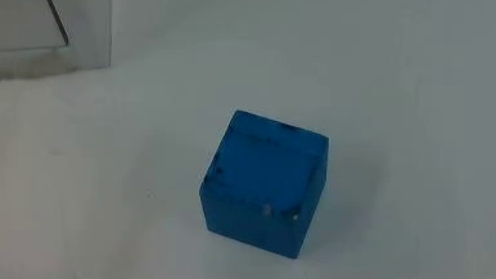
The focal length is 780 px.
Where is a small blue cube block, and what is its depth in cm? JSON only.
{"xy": [264, 183], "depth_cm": 37.3}
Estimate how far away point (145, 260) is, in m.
0.408
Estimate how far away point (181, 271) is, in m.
0.405
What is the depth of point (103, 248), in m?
0.411
